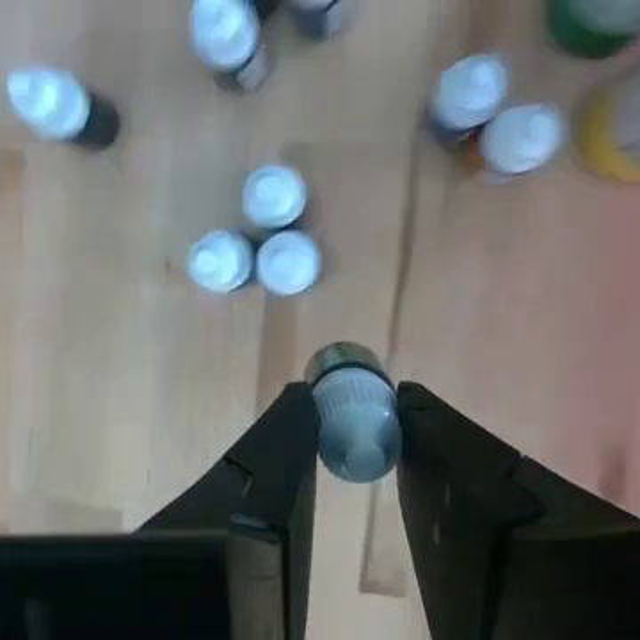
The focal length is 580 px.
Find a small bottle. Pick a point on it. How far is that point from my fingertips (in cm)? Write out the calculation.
Where the fingertips would meet: pixel (365, 418), depth: about 10.9 cm
Small bottle: pixel (66, 112), depth: about 16.3 cm
Forward = object depth - fingertip depth = 16.3 - 10.9 = 5.4 cm
Right of the fingertips: about -7.9 cm
Down from the fingertips: about -7.7 cm
Total distance = sqrt(forward^2 + right^2 + down^2) = sqrt(5.4^2 + (-7.9)^2 + (-7.7)^2) = 12.3 cm
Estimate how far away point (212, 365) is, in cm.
20.2
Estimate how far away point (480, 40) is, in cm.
18.9
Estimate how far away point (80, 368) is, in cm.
20.5
